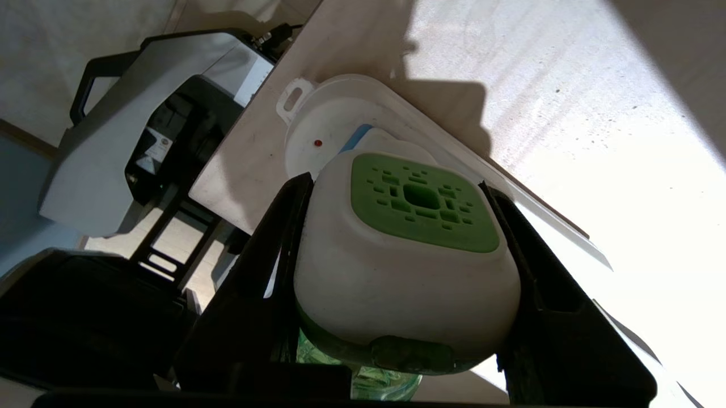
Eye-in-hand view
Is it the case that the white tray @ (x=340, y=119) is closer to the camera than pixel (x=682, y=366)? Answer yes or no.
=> Yes
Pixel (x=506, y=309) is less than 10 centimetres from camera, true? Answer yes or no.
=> Yes
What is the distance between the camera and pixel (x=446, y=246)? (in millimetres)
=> Approx. 77 millimetres
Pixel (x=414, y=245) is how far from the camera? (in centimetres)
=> Approx. 7.6 centimetres
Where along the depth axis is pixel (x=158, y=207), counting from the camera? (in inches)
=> Approx. 35.4 inches
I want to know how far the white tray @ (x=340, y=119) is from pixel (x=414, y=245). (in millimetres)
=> Approx. 88 millimetres
